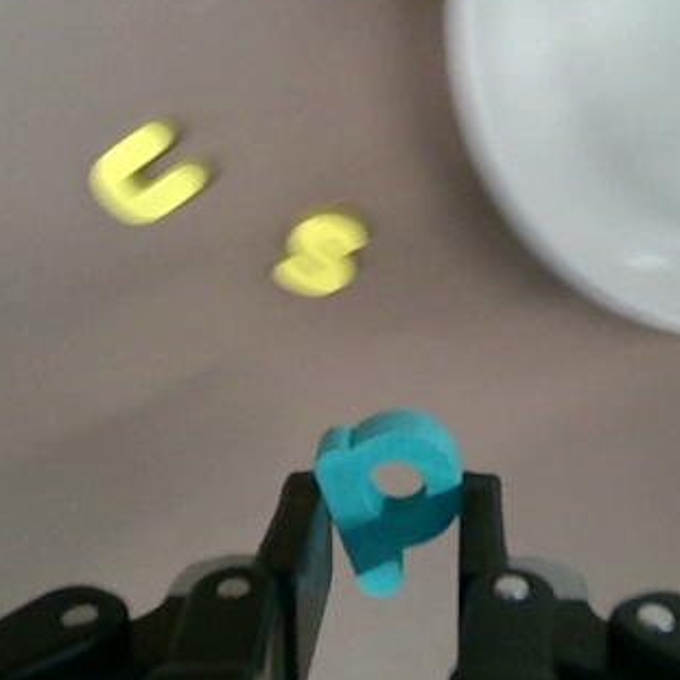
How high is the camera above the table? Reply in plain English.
It's 23.4 cm up.
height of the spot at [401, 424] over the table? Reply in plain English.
Its height is 10.7 cm.
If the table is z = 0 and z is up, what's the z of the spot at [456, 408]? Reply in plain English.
Its height is 0.0 cm.
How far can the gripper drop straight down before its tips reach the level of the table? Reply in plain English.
I'd estimate 10.3 cm.
